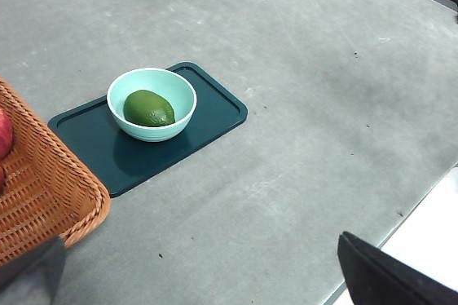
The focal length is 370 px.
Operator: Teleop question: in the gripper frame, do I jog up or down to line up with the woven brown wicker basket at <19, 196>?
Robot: Go down.
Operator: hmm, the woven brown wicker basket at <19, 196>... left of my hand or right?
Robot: Easy: left.
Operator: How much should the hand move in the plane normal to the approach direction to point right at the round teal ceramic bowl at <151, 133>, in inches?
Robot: Move 2.7 in left and 2.8 in down.
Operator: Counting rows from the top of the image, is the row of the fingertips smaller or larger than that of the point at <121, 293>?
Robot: The row number is smaller for the fingertips.
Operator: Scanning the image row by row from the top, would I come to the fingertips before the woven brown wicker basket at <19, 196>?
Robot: Nope.
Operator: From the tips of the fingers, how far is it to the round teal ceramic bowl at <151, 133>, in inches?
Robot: Something like 14.6 in.
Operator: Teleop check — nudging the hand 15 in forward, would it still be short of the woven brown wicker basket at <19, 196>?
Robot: nope
